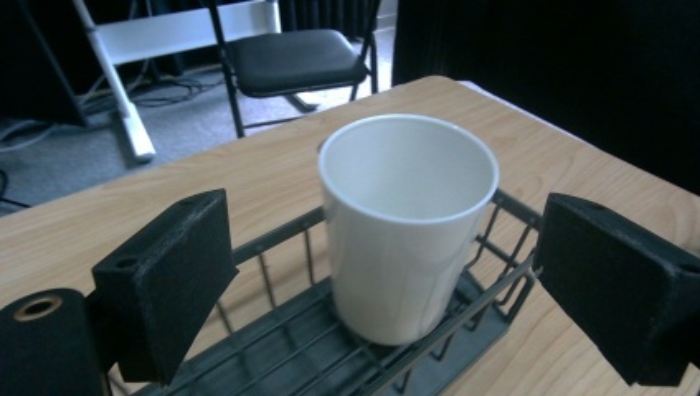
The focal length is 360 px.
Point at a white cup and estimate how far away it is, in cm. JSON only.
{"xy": [410, 169], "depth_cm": 18.5}
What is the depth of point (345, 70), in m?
0.99
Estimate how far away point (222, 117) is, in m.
1.65
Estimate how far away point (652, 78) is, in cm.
93.8
